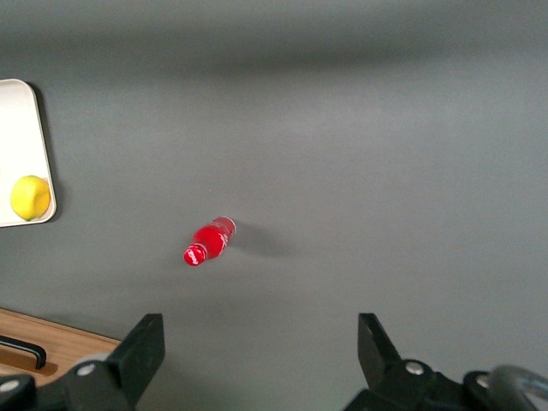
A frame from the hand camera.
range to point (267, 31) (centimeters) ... 58.8
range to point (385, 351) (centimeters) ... 11.2
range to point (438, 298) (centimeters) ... 65.2
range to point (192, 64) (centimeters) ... 60.1
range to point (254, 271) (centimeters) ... 64.9
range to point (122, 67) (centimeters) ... 60.7
